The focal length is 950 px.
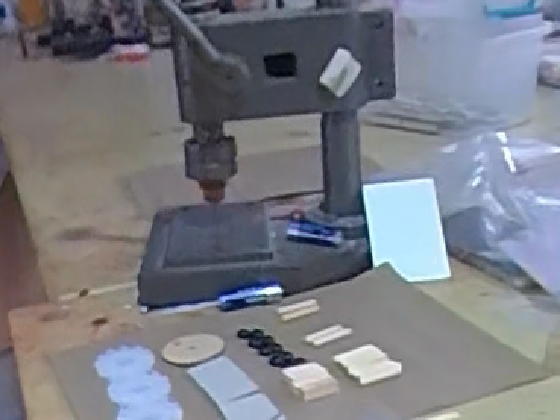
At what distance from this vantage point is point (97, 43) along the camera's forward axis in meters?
2.155

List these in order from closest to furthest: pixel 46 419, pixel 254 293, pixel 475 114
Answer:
pixel 46 419 → pixel 254 293 → pixel 475 114

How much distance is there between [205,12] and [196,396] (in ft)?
1.037

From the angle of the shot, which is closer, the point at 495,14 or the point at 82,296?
the point at 82,296

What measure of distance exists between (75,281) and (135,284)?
81 millimetres

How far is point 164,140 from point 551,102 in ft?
1.812

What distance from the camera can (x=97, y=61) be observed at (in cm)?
211.5

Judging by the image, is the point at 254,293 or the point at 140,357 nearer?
the point at 140,357

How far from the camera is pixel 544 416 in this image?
554 millimetres

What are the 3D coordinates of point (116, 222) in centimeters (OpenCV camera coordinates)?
(-16.6, 1.2, 95.1)

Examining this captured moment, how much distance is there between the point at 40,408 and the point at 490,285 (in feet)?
1.159

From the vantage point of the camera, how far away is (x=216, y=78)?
2.416 ft

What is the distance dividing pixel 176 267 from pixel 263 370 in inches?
6.44

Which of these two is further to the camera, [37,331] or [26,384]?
[37,331]

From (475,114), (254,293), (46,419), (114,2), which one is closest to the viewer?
(46,419)

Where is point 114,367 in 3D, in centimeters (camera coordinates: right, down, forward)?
(-11.1, 10.6, 63.0)

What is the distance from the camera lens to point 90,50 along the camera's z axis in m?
2.143

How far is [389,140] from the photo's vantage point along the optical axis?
4.009 feet

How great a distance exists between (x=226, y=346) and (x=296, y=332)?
0.184ft

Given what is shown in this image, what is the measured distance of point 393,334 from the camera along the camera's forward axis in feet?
2.167

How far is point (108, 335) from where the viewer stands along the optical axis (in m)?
0.690

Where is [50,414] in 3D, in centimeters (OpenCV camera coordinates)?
(-14.5, 12.9, 58.9)

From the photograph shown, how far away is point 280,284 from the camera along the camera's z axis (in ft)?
2.409
